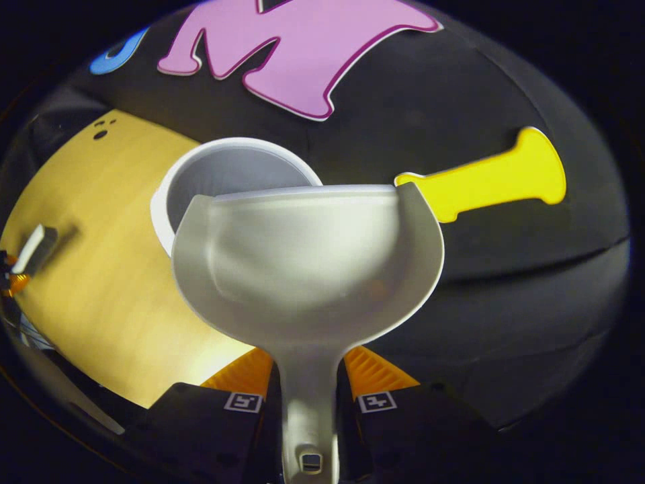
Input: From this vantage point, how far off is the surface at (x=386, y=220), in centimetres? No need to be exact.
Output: 18 centimetres.
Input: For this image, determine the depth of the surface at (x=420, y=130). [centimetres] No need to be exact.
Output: About 22 centimetres.
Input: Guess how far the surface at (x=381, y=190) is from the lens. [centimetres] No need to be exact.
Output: 19 centimetres from the camera.
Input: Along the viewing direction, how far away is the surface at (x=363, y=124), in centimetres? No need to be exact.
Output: It's 25 centimetres away.
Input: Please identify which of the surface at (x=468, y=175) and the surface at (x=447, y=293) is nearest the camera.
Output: Closer: the surface at (x=468, y=175)
